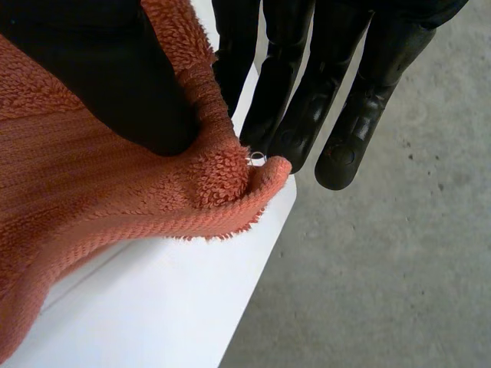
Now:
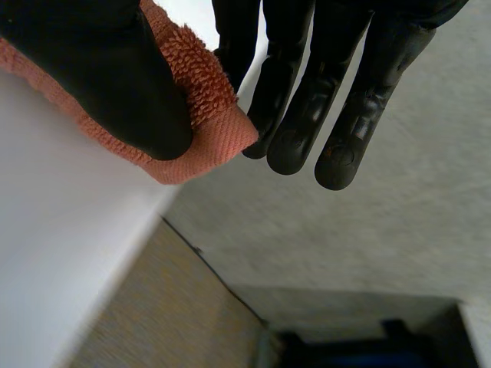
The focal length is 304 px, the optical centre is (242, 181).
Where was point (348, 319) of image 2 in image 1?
out of view
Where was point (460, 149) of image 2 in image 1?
[475, 349]
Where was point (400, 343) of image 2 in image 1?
out of view
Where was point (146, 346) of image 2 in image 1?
out of view
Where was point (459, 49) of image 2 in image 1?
[476, 253]
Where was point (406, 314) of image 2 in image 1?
out of view
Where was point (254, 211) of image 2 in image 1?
[238, 352]
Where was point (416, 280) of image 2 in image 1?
out of view
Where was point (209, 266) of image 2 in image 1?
out of view
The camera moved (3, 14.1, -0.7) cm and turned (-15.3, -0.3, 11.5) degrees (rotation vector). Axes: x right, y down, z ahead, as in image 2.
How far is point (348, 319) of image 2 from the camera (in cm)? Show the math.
Match in image 1: out of view, so can't triangulate
Estimated depth: about 119.8 cm
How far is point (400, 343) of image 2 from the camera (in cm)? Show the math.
Match in image 1: out of view, so can't triangulate
Estimated depth: about 119.1 cm
